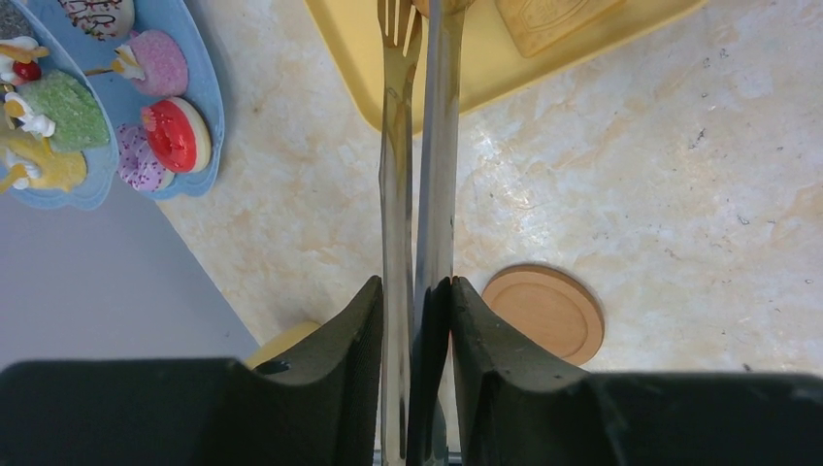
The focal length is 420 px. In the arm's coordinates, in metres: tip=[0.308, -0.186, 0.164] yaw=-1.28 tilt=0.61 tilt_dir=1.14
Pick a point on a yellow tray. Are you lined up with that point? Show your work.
Yellow tray: pixel (498, 72)
Going straight down, the gripper lands at: (527, 168)
Error right in the picture ≈ -0.023 m
Error up in the picture ≈ 0.057 m
Picture right, in the arm's axes = (cos(yaw), sin(yaw)) = (cos(-1.28), sin(-1.28)) = (0.287, -0.958)
Picture up, in the arm's axes = (-sin(yaw), cos(yaw)) = (0.958, 0.287)
Move = error right · picture right + error up · picture up = -0.023 · (0.287, -0.958) + 0.057 · (0.958, 0.287) = (0.048, 0.038) m
Goal = tip + move = (0.308, -0.186) + (0.048, 0.038) = (0.356, -0.148) m
Length of the move = √(0.048² + 0.038²) = 0.061 m
Lined up (within 0.02 m)? 0.061 ≥ 0.02, so no
